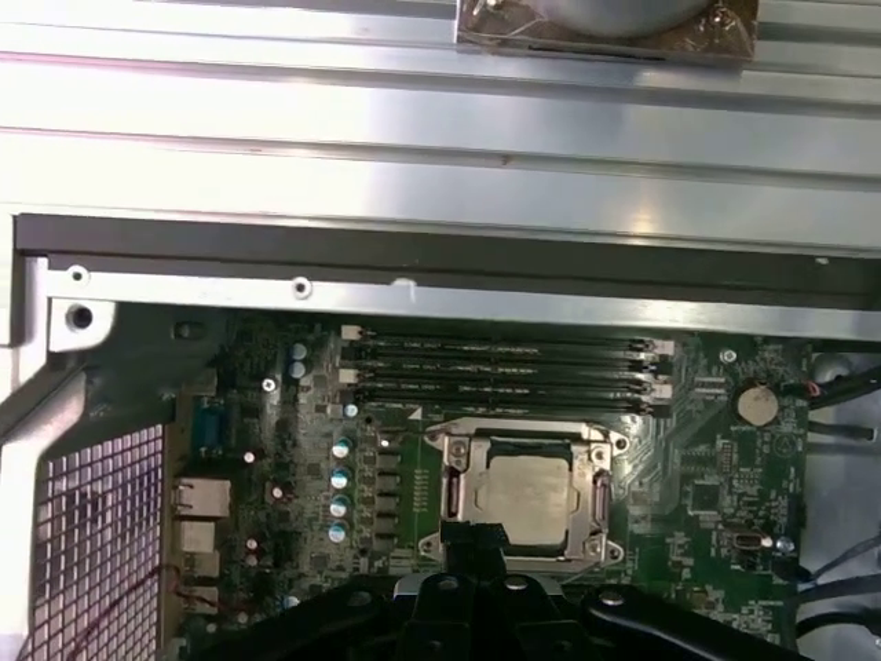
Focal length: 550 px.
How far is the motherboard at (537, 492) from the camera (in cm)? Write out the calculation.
True size ≈ 30.4 cm
Edge pixels: (177, 477), (801, 503)
Apparent size = sqrt((801 - 177)^2 + (503 - 477)^2) = 625 px
Depth = focal length * true size / apparent size = 550 * 30.4 / 625 = 26.8 cm
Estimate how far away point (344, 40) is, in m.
0.295
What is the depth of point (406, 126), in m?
0.297
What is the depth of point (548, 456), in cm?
26.7
